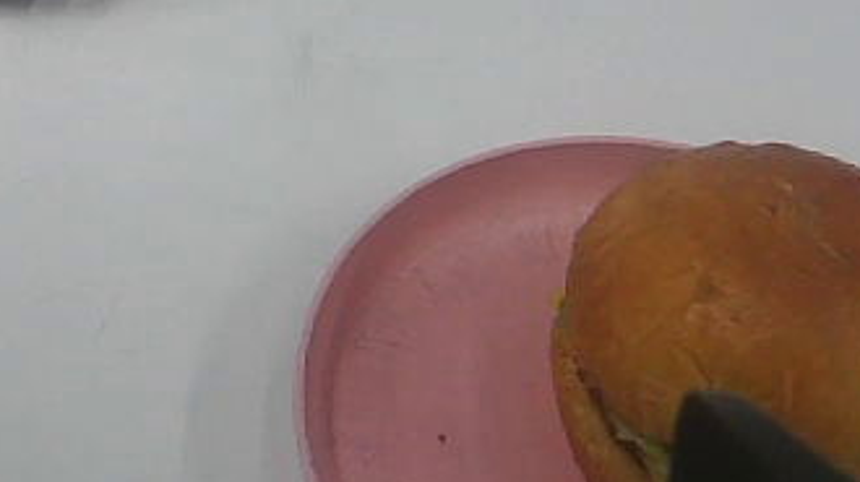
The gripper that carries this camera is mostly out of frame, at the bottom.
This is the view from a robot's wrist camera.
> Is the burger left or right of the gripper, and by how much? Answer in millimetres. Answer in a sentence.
Relative to the jaws, the side-to-side position of the burger is 113 mm to the right.
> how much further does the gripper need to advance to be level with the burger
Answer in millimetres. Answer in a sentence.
The burger lies ahead of the gripper tips, along the gripper axis, by 174 mm.
